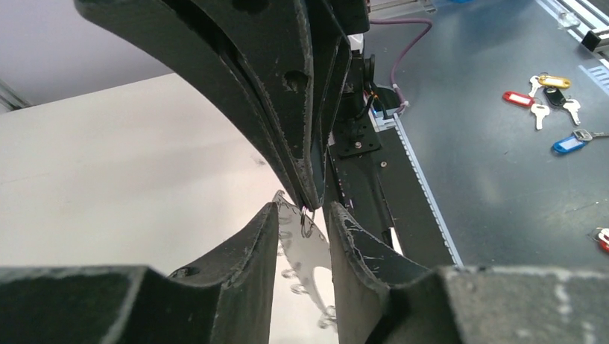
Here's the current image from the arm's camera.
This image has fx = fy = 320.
* **pixel (71, 30) observed depth:** 68.9cm
* **measured depth of pixel (267, 244):** 10.0cm
* **depth gap pixel (389, 77) vs pixel (588, 135):** 14.3cm
* **distance pixel (195, 114) to pixel (71, 30):** 34.3cm
